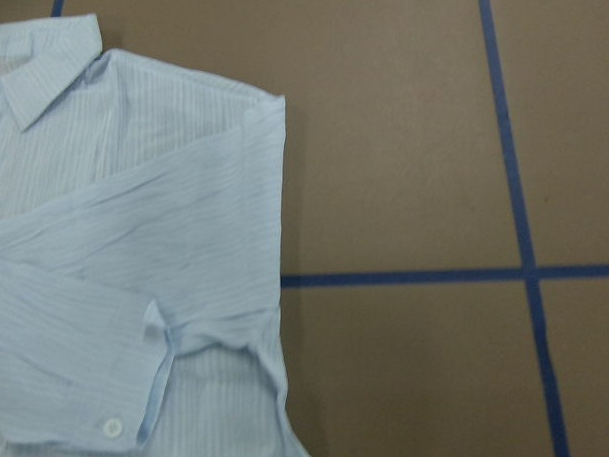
### From where this photo was taken, how far away is the spot at pixel (396, 75)? Answer in inches. Answer in a sentence.
The distance from the camera to the spot at pixel (396, 75) is 15.4 inches.

### depth of the spot at pixel (283, 280)
Answer in inches. Answer in a sentence.
The spot at pixel (283, 280) is at a depth of 13.6 inches.

### Can you tell how far the spot at pixel (581, 328) is from the camera? Answer in inches. Answer in a sentence.
In camera coordinates, the spot at pixel (581, 328) has a depth of 12.6 inches.

